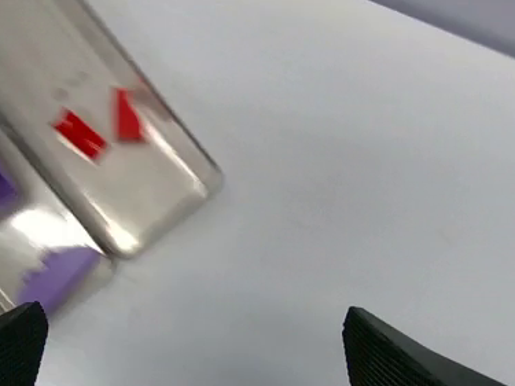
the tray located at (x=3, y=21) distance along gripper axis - 25.6 cm
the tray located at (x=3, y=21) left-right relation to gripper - Left
